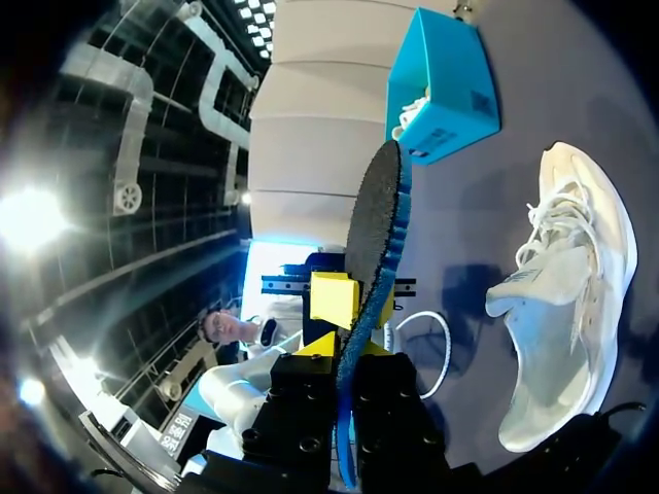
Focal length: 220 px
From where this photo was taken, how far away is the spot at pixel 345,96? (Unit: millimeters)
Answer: 1511
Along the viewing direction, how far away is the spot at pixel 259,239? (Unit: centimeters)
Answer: 208.8
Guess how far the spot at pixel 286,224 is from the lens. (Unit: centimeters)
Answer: 200.5
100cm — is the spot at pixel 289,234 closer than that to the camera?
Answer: No.
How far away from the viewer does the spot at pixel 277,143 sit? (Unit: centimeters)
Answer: 163.9
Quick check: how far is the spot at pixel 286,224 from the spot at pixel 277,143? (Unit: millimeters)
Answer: 769
